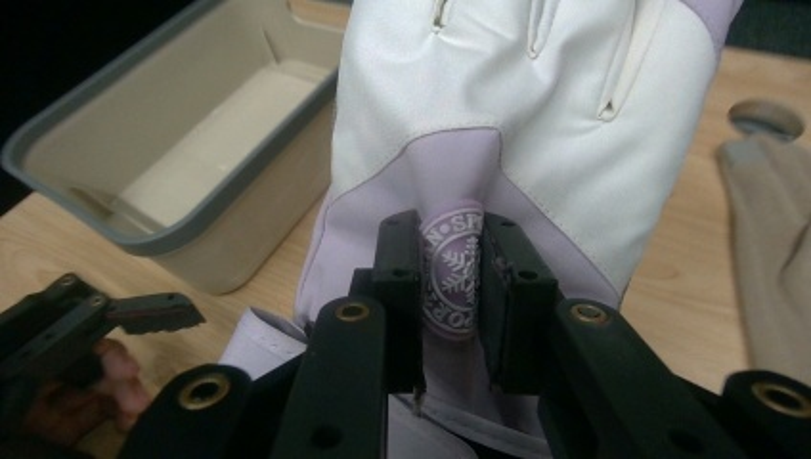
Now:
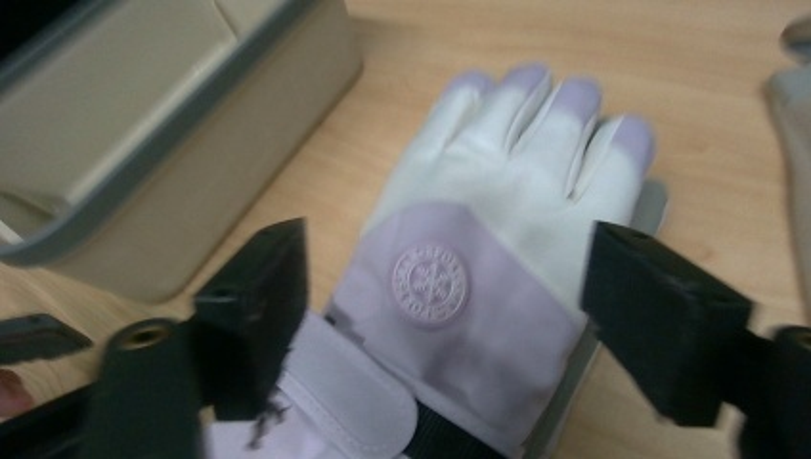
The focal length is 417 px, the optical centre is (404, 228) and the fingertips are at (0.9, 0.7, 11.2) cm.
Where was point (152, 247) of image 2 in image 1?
[234, 246]
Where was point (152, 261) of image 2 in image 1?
[231, 257]
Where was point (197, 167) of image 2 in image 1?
[276, 182]
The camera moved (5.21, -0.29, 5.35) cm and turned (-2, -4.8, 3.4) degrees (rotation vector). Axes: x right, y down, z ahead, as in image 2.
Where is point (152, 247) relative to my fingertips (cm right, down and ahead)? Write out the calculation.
Match in image 1: (234, 246)
Lens distortion: small
With the camera's turn undone = (234, 246) rotated by (2, 4.8, -3.4) degrees = (275, 240)
Parallax in x = 275 - 152 = 123 px
Pixels from centre = 275 - 404 = -129 px
Depth = (focal length × move right - pixels from centre × move ahead) / parallax = (417 × 5.21 - (-129) × 5.35) / 123 = (2172.57 - (-690.15)) / 123 = 2862.72 / 123 = 23.3 cm
Right of the camera = (x - centre x) × depth / focal length = (152 - 404) × 23.3 / 417 = -14.1 cm
Down from the camera = (y - centre y) × depth / focal length = (247 - 228) × 23.3 / 417 = 1.1 cm
Offset = (right, down, depth) - fingertips = (-14.1, 1.1, 23.3) - (0.9, 0.7, 11.2) = (-15.0, 0.4, 12.1) cm
Between the fingers? no
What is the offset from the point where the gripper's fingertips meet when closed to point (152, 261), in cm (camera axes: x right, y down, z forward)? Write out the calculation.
Match in image 1: (231, 257)
Lens distortion: small
With the camera's turn undone = (231, 257) rotated by (2, 4.8, -3.4) degrees = (272, 251)
Parallax in x = 272 - 152 = 120 px
Pixels from centre = 272 - 404 = -132 px
Depth = (focal length × move right - pixels from centre × move ahead) / parallax = (417 × 5.21 - (-132) × 5.35) / 120 = (2172.57 - (-706.2)) / 120 = 2878.77 / 120 = 24.0 cm
Right of the camera ≈ -14.7 cm
Down from the camera ≈ 1.9 cm
Offset = (right, down, depth) - fingertips = (-14.7, 1.9, 24.0) - (0.9, 0.7, 11.2) = (-15.6, 1.2, 12.8) cm
Between the fingers? no
